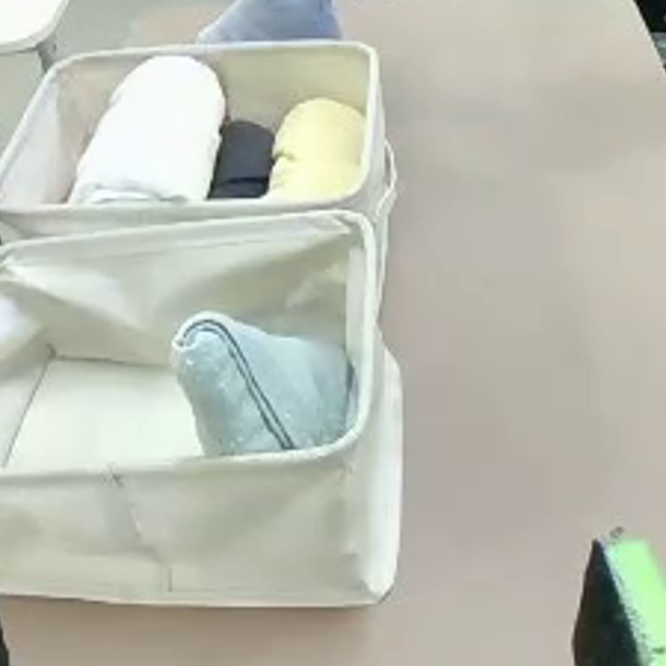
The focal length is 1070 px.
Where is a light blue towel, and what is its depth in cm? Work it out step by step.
Position in the image: (270, 392)
Edges: (261, 333), (261, 451)
Size in the image = 451 - 333 = 118 px
Actual size ≈ 6.2 cm
Distance = focal length · actual size / size in the image = 1070 · 6.2 / 118 = 56.2 cm
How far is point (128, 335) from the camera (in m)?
0.759
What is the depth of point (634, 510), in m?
0.645
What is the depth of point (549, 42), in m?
1.106
